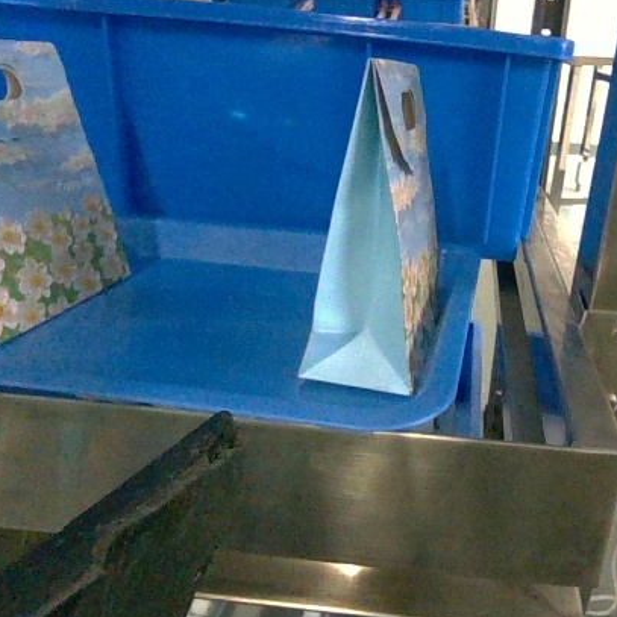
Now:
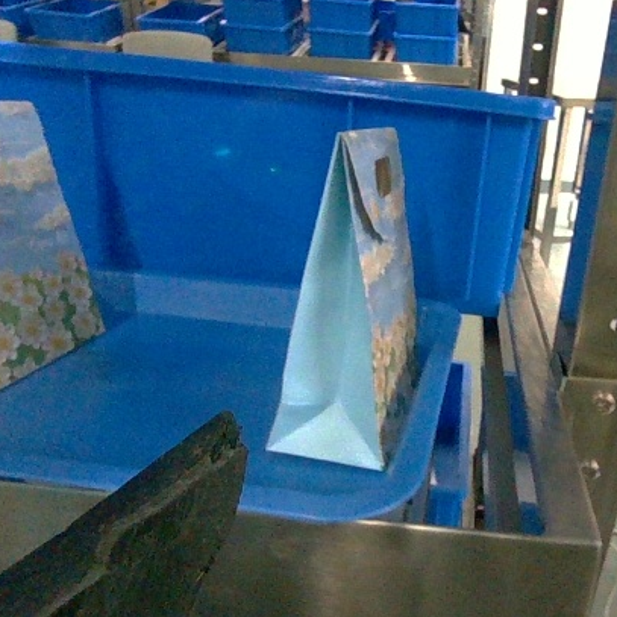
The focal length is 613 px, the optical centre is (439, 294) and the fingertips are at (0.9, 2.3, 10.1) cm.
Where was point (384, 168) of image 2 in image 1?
[409, 102]
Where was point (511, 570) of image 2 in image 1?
[539, 480]
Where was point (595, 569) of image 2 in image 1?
out of view
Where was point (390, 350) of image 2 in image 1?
[416, 282]
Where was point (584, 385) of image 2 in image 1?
[604, 318]
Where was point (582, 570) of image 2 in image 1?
[608, 479]
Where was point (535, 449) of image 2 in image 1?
[559, 373]
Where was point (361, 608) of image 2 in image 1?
[394, 517]
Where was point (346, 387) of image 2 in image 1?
[375, 315]
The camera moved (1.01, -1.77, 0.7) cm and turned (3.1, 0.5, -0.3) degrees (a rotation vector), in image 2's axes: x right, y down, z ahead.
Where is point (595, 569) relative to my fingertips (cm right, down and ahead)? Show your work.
Same point in image 1: out of view, so can't triangulate
Depth ≈ 22.7 cm
Right of the camera = (x - centre x) · depth / focal length = (595 - 439) · 22.7 / 613 = 5.8 cm
Down from the camera = (y - centre y) · depth / focal length = (569 - 294) · 22.7 / 613 = 10.2 cm
From the fingertips = (right, down, depth) - fingertips = (5.8, 10.2, 22.7) - (0.9, 2.3, 10.1) = (4.9, 7.9, 12.6) cm
Between the fingers? no
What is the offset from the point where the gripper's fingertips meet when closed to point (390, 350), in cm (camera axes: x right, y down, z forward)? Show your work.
Same point in image 1: (416, 282)
Lens distortion: small
With the camera's turn undone = (416, 282) rotated by (-3.1, -0.5, 0.3) degrees = (411, 315)
Disparity in y = 315 - 350 = -35 px
Pixels from centre = 315 - 294 = 21 px
Depth = (focal length · move down - pixels from centre · move ahead) / disparity = (613 · (-1.77) - 21 · 0.7) / (-35) = (-1085.01 - 14.7) / (-35) = -1099.71 / (-35) = 31.4 cm
Right of the camera = (x - centre x) · depth / focal length = (390 - 439) · 31.4 / 613 = -2.5 cm
Down from the camera = (y - centre y) · depth / focal length = (350 - 294) · 31.4 / 613 = 2.9 cm
From the fingertips = (right, down, depth) - fingertips = (-2.5, 2.9, 31.4) - (0.9, 2.3, 10.1) = (-3.4, 0.6, 21.3) cm
Between the fingers? no
